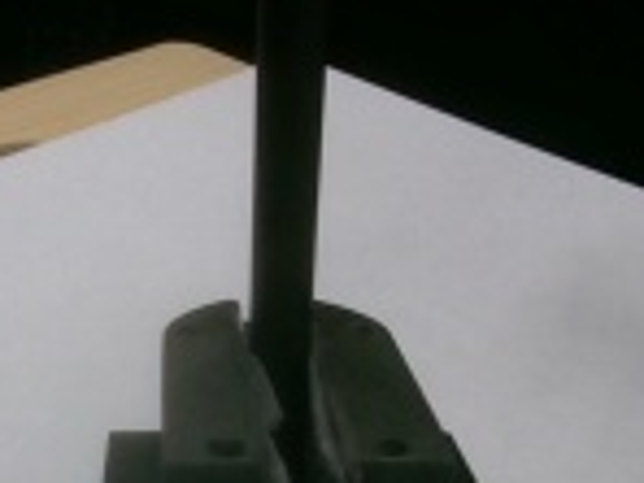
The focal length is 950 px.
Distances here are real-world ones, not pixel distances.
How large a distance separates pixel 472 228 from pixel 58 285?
237 mm

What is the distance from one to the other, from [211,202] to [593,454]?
226 mm

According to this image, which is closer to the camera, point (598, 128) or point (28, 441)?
point (28, 441)

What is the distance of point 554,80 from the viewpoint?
3.708ft

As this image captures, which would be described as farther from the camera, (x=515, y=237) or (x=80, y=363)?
(x=515, y=237)

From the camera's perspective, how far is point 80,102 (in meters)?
0.62

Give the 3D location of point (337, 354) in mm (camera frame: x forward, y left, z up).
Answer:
(96, -1, -12)

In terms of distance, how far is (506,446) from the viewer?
37.9cm

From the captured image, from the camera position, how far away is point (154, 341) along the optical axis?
0.39 m

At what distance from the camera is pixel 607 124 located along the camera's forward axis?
110.7cm

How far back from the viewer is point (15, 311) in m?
0.38

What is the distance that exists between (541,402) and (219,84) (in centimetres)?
33.0

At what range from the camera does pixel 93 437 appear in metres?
0.33

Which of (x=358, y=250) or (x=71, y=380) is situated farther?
(x=358, y=250)

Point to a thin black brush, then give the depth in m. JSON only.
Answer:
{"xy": [289, 193], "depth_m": 0.090}

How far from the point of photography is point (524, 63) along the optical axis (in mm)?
1146

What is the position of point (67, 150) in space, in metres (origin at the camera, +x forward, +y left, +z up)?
(0.514, 0.141, 0.051)

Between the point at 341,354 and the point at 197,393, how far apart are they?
0.02m
